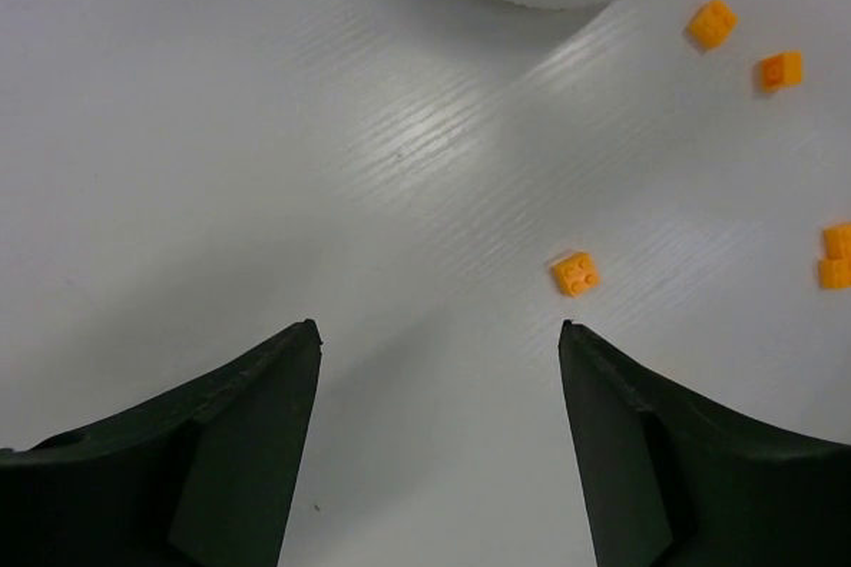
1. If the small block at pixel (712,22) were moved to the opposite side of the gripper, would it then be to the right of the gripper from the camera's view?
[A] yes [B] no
B
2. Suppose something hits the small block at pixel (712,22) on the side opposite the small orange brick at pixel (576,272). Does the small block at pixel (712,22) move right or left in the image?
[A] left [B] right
A
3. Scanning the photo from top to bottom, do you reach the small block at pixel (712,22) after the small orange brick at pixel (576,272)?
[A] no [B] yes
A
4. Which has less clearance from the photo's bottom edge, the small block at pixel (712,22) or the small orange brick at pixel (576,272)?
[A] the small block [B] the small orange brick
B
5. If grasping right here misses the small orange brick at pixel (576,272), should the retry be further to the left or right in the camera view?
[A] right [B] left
A
